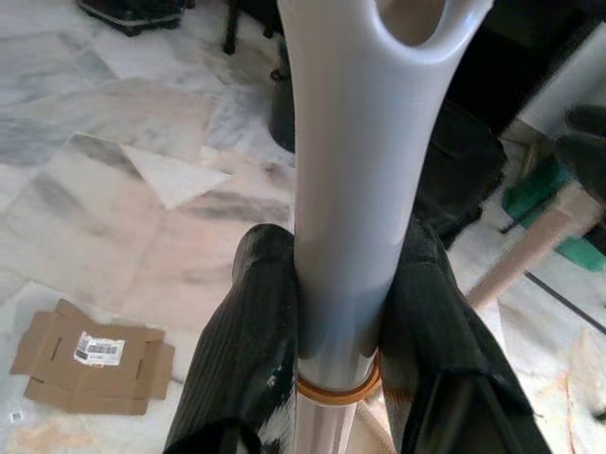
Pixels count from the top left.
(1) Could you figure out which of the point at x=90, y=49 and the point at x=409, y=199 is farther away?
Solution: point at x=90, y=49
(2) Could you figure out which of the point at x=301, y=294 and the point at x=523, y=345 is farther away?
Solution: point at x=523, y=345
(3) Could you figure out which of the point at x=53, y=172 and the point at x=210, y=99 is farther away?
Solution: point at x=210, y=99
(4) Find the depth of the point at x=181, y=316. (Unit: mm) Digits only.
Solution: 797
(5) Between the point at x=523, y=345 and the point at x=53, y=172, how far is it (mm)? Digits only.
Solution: 1274
